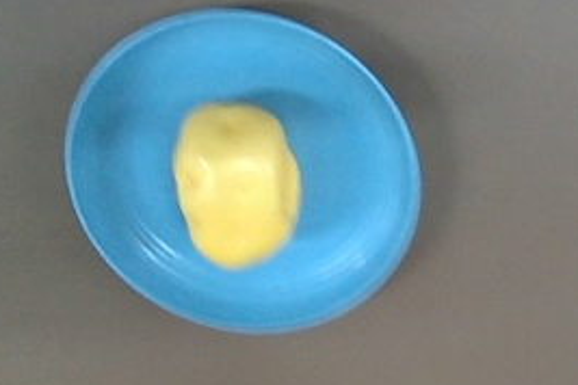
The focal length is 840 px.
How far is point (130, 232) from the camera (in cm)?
49.4
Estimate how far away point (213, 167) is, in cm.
43.0
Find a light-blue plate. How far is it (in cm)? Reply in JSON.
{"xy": [358, 184], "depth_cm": 47.8}
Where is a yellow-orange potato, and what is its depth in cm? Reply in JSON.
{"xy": [237, 184], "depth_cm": 43.1}
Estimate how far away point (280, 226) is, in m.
0.446
